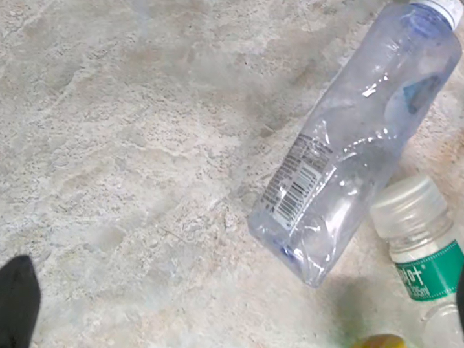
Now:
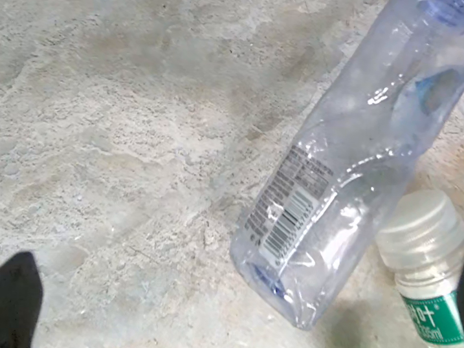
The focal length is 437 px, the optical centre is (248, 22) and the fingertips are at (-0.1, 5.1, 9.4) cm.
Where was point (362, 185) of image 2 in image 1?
[356, 161]
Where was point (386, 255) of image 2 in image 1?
[380, 227]
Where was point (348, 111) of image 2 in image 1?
[344, 105]
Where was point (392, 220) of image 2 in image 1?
[383, 196]
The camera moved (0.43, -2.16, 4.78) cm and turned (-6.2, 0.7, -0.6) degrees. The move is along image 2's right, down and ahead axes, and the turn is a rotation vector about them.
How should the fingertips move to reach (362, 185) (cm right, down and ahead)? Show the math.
Same point in image 1: (356, 161)
Lens distortion: small
Corrected for the turn = (356, 161) rotated by (6.2, -0.7, 0.6) degrees = (346, 111)
Disparity in y = 111 − 185 = -74 px
Pixels from centre = 111 − 22 = 89 px
Depth = (focal length × move down − pixels from centre × move ahead) / disparity = (437 × (-2.16) − 89 × 4.78) / (-74) = (-943.92 − 425.42) / (-74) = -1369.34 / (-74) = 18.5 cm
Right of the camera ≈ 4.8 cm
Down from the camera ≈ 6.5 cm
Offset = (right, down, depth) − fingertips = (4.8, 6.5, 18.5) − (-0.1, 5.1, 9.4) = (4.9, 1.4, 9.1) cm
Between the fingers? no
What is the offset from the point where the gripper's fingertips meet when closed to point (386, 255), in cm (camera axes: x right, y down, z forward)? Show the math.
Same point in image 1: (380, 227)
Lens distortion: small
Corrected for the turn = (380, 227) rotated by (6.2, -0.7, 0.6) degrees = (367, 173)
Disparity in y = 173 − 255 = -82 px
Pixels from centre = 173 − 22 = 151 px
Depth = (focal length × move down − pixels from centre × move ahead) / disparity = (437 × (-2.16) − 151 × 4.78) / (-82) = (-943.92 − 721.78) / (-82) = -1665.7 / (-82) = 20.3 cm
Right of the camera ≈ 6.5 cm
Down from the camera ≈ 10.2 cm
Offset = (right, down, depth) − fingertips = (6.5, 10.2, 20.3) − (-0.1, 5.1, 9.4) = (6.6, 5.1, 10.9) cm
Between the fingers? no
